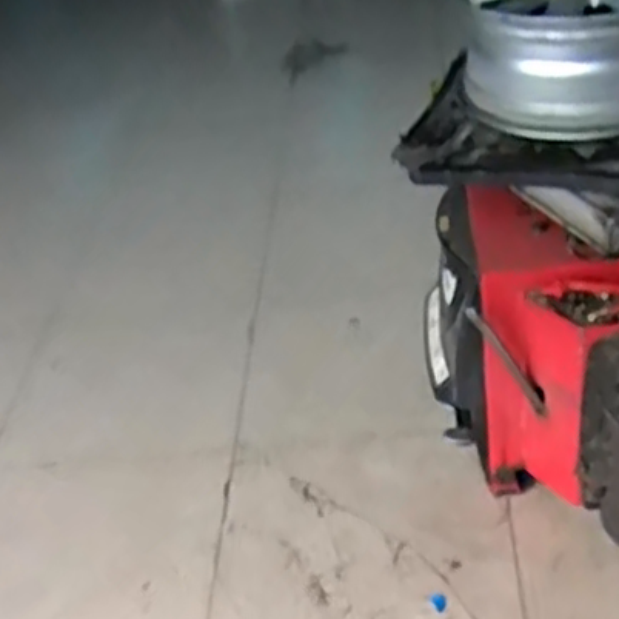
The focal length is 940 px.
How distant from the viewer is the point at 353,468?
79.72 inches

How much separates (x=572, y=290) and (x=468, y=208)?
31.1 cm

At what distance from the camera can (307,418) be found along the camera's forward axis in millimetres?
2229

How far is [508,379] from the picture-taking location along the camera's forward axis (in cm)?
178.6

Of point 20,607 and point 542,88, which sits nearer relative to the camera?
point 542,88

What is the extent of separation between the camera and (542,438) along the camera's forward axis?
5.868ft

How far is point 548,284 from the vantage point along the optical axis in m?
1.614

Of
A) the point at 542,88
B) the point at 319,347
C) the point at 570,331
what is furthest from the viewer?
the point at 319,347

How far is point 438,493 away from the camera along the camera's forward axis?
1.947 meters

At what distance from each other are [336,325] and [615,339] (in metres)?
0.993

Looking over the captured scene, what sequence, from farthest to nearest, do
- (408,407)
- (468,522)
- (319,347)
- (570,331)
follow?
(319,347)
(408,407)
(468,522)
(570,331)

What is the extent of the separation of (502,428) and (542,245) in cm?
37.5

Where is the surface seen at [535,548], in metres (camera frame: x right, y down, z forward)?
(0.443, 0.470, 1.788)

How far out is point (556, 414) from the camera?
1.727 metres

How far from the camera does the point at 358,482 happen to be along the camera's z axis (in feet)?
6.547

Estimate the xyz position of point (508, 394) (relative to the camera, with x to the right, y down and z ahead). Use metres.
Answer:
(0.389, 0.166, 1.805)

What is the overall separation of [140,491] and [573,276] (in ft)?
3.784

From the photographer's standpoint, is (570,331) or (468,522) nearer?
(570,331)

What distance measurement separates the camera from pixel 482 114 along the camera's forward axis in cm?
155.9

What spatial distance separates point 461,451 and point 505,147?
736mm

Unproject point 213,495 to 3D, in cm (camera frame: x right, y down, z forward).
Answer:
(-21.7, 42.0, 211.2)

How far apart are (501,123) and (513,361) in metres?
0.455

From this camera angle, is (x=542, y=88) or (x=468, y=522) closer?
(x=542, y=88)
